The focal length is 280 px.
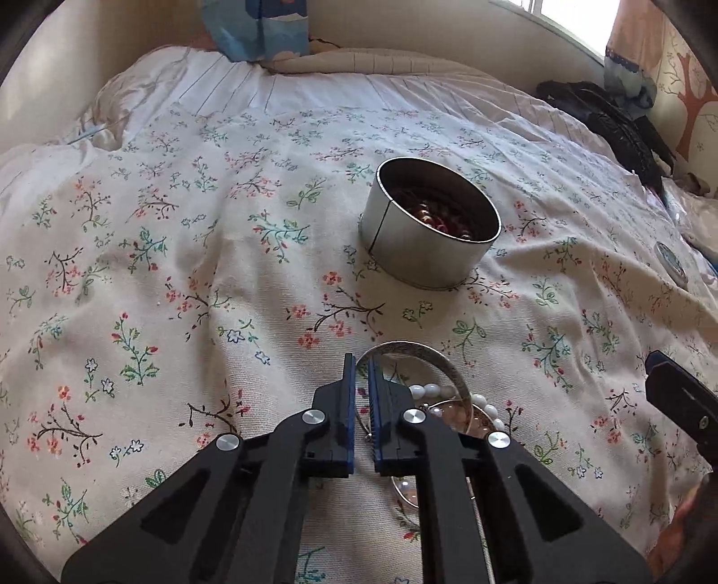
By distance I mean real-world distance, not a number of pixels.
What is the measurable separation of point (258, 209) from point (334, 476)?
19.0 cm

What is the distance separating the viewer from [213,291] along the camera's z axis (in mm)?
155

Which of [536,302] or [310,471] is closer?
[310,471]

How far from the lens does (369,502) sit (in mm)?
98

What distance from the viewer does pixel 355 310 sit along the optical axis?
16.4cm

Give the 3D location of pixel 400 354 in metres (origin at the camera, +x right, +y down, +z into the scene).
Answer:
(0.025, 0.035, 0.154)

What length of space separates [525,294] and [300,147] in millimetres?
285

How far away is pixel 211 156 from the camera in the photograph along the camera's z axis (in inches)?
10.54

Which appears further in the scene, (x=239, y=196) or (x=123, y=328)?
(x=239, y=196)

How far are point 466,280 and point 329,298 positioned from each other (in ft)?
0.364

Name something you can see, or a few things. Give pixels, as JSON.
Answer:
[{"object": "silver bangle", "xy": [420, 355]}, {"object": "jewelry tin", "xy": [431, 225]}]

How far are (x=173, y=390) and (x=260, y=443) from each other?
95 millimetres

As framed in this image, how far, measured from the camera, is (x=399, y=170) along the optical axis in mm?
206

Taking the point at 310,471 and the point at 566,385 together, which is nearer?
the point at 310,471

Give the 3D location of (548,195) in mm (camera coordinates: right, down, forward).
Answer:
(220, -112, 248)

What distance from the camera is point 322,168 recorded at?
252 mm

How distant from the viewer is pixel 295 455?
63 mm

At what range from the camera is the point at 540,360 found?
155 millimetres
